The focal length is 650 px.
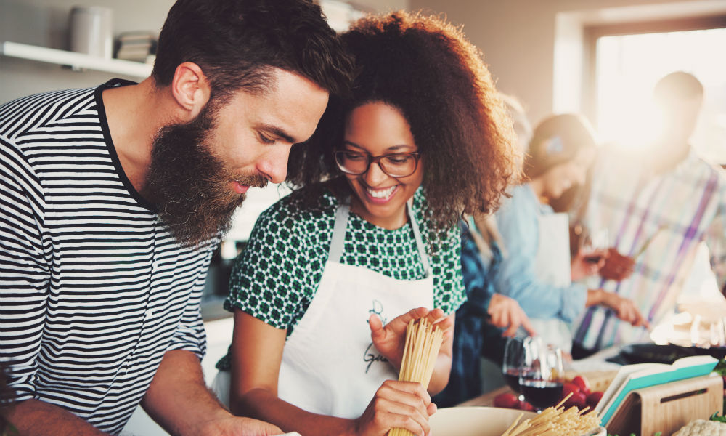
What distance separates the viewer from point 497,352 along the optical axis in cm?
249

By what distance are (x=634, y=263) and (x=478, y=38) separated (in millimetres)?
1908

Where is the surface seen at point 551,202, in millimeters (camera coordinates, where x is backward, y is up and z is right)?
(-2832, 68, 822)

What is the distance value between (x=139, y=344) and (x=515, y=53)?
344cm

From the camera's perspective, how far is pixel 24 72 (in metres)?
2.63

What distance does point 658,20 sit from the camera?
4.01 meters

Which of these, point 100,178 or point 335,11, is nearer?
point 100,178

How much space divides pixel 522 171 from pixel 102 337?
1.12 metres

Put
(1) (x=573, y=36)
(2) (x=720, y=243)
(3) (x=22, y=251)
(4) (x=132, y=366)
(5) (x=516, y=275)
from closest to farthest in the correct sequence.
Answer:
(3) (x=22, y=251) < (4) (x=132, y=366) < (5) (x=516, y=275) < (2) (x=720, y=243) < (1) (x=573, y=36)

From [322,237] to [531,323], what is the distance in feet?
4.19

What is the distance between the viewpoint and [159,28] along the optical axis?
3082 mm

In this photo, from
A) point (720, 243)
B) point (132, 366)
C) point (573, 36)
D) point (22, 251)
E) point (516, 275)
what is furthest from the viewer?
point (573, 36)

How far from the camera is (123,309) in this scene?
3.76 ft

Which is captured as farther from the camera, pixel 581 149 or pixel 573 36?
pixel 573 36

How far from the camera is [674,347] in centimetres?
151

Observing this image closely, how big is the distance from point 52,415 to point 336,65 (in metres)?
0.71

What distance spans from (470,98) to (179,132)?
2.28 feet

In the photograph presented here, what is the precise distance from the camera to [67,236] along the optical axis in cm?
105

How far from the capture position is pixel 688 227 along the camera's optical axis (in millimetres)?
3027

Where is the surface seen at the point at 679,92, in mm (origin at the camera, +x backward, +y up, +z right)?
(-2939, 567, 1435)

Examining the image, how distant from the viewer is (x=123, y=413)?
4.17 feet

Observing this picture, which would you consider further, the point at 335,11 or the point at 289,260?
the point at 335,11

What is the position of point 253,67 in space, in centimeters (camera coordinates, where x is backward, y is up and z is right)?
(-106, 25, -18)
